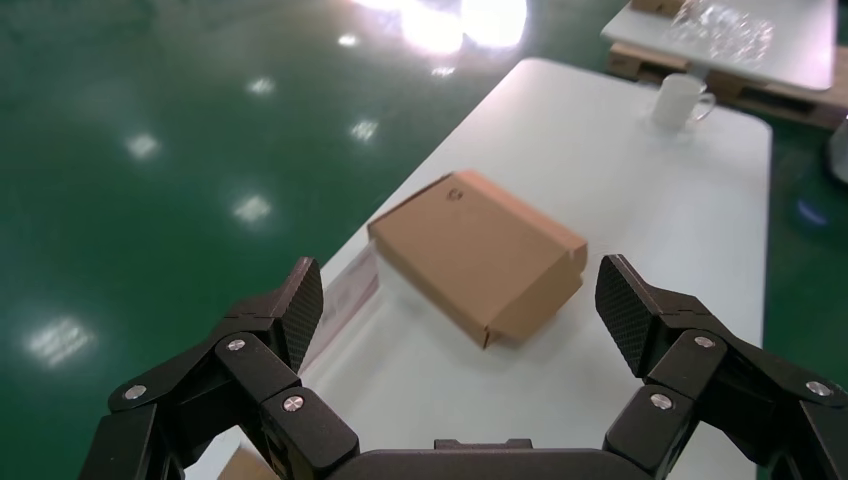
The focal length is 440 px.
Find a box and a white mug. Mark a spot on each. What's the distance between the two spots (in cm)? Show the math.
Box: at (490, 259), depth ≈ 59.8 cm
White mug: at (681, 92), depth ≈ 72.0 cm
Gap in the image plane ≈ 43.5 cm
Depth gap = 72.0 − 59.8 = 12.2 cm
Distance = √(gap in the image plane² + depth gap²) = √(43.5² + 12.2²) = 45.2 cm
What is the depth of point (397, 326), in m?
0.59
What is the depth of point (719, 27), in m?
0.95
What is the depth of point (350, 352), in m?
0.57
